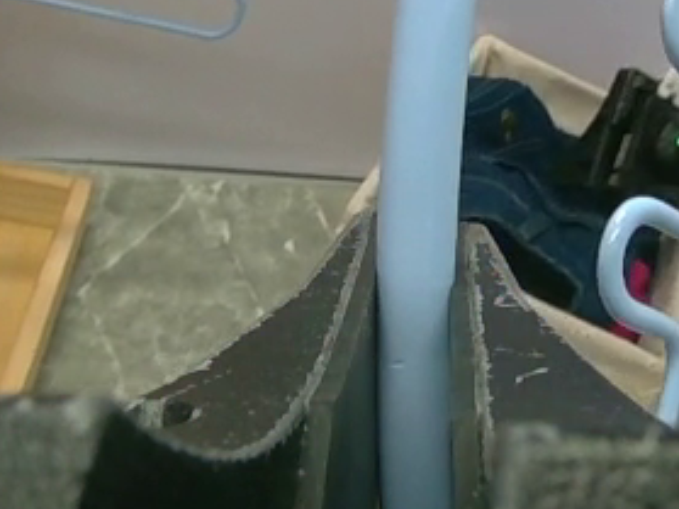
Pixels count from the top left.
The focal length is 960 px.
Between point <251, 366> and point <186, 332>, what's closest to the camera?
Answer: Point <251, 366>.
Is the distance from the camera to point <436, 298> greater than the distance to point <49, 361>? (Y/N)
Answer: N.
Is point <222, 339> at a shallower depth than point <653, 390>? (Y/N)
Answer: N.
